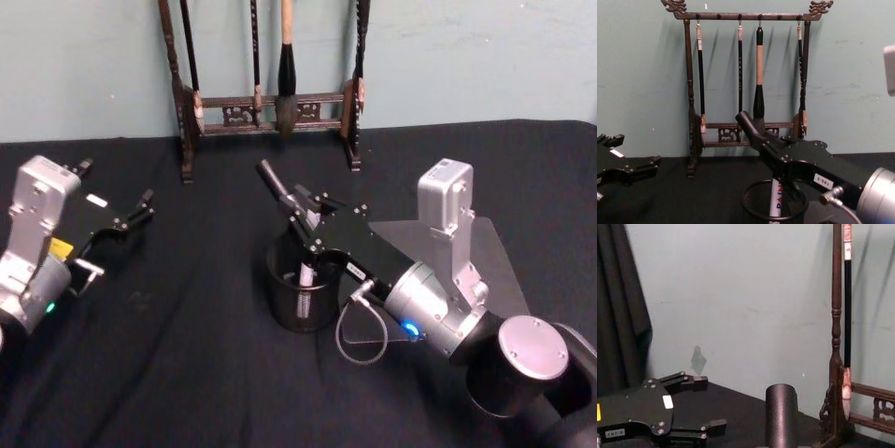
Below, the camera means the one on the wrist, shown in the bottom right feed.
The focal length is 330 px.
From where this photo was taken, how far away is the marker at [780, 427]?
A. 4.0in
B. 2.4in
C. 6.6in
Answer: C.
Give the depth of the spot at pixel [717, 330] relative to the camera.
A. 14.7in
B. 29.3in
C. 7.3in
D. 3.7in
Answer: B.
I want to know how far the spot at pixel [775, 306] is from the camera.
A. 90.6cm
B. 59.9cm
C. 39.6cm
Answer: B.
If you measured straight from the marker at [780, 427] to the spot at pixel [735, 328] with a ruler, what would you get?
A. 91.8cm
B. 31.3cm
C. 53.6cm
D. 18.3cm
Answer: C.
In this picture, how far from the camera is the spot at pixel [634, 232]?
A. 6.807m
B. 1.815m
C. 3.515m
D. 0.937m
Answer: D.
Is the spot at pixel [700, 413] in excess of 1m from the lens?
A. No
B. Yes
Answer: A.
